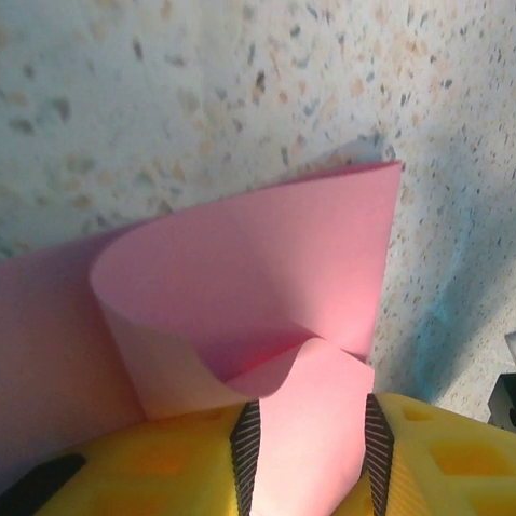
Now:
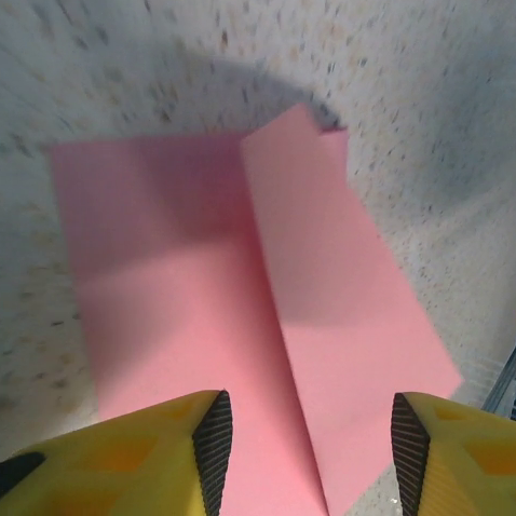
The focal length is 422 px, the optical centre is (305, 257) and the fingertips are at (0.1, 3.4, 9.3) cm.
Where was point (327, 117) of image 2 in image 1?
[393, 162]
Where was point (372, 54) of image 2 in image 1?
[460, 72]
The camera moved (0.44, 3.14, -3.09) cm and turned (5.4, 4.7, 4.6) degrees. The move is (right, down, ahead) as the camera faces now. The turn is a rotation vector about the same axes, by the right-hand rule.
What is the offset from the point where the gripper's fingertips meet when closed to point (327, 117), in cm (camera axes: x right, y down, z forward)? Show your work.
Match in image 1: (393, 162)
Lens distortion: small
Corrected for the turn = (393, 162) rotated by (-5.4, -4.7, -4.6) degrees = (350, 199)
Shift in y = 199 - 117 = 82 px
Pixels from centre = 199 - 257 = -58 px
Depth = (focal length * move down - pixels from centre * move ahead) / shift = (422 * 3.14 - (-58) * (-3.09)) / 82 = (1325.08 - 179.22) / 82 = 1145.86 / 82 = 14.0 cm
Right of the camera = (x - centre x) * depth / focal length = (327 - 305) * 14.0 / 422 = 0.7 cm
Down from the camera = (y - centre y) * depth / focal length = (117 - 257) * 14.0 / 422 = -4.6 cm
Offset = (right, down, depth) - fingertips = (0.7, -4.6, 14.0) - (0.1, 3.4, 9.3) = (0.6, -8.0, 4.7) cm
Between the fingers? no
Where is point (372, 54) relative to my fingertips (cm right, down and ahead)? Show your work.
Match in image 1: (460, 72)
Lens distortion: small
Corrected for the turn = (460, 72) rotated by (-5.4, -4.7, -4.6) degrees = (404, 112)
Shift in y = 112 - 54 = 58 px
Pixels from centre = 112 - 257 = -145 px
Depth = (focal length * move down - pixels from centre * move ahead) / shift = (422 * 3.14 - (-145) * (-3.09)) / 58 = (1325.08 - 448.05) / 58 = 877.03 / 58 = 15.1 cm
Right of the camera = (x - centre x) * depth / focal length = (372 - 305) * 15.1 / 422 = 2.4 cm
Down from the camera = (y - centre y) * depth / focal length = (54 - 257) * 15.1 / 422 = -7.3 cm
Offset = (right, down, depth) - fingertips = (2.4, -7.3, 15.1) - (0.1, 3.4, 9.3) = (2.3, -10.7, 5.8) cm
Between the fingers? no
